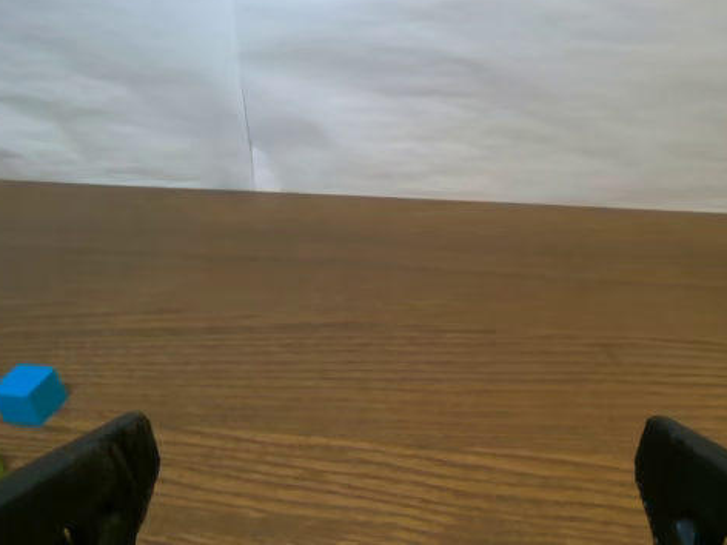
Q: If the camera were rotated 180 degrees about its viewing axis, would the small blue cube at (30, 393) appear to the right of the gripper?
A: yes
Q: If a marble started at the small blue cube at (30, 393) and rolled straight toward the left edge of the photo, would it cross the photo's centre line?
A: no
